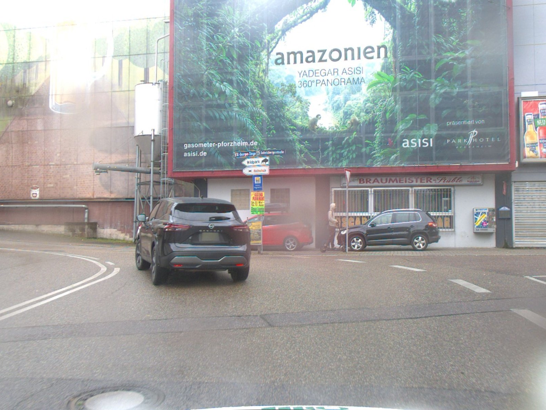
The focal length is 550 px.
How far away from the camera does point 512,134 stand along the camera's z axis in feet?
77.7

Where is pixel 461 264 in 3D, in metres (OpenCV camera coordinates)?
(4.65, 1.39, 13.55)

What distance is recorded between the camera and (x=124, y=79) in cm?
3725

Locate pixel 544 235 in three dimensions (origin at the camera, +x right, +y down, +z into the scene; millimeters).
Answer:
(12008, 1282, 24316)

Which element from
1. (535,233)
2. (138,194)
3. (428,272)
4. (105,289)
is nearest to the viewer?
(105,289)

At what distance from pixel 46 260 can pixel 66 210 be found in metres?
23.3

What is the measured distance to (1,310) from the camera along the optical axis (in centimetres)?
799

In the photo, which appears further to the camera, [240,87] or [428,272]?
[240,87]

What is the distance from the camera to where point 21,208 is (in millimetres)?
37906

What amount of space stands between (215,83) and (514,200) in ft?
48.6

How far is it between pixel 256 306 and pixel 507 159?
1899 cm

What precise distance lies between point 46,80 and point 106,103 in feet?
16.3

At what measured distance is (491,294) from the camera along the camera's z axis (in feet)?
29.6

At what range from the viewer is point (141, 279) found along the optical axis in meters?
11.1

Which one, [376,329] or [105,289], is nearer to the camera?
[376,329]

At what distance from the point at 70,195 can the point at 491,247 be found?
2722cm

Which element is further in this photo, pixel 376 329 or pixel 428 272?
pixel 428 272

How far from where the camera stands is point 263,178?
2218 centimetres

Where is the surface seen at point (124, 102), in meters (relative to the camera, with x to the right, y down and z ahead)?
(-10.02, -6.60, 37.19)

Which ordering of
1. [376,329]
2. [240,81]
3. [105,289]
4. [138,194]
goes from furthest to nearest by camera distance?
[138,194]
[240,81]
[105,289]
[376,329]

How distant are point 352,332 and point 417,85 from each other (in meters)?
20.0

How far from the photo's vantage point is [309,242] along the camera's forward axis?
24447mm

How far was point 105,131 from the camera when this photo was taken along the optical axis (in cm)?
3743
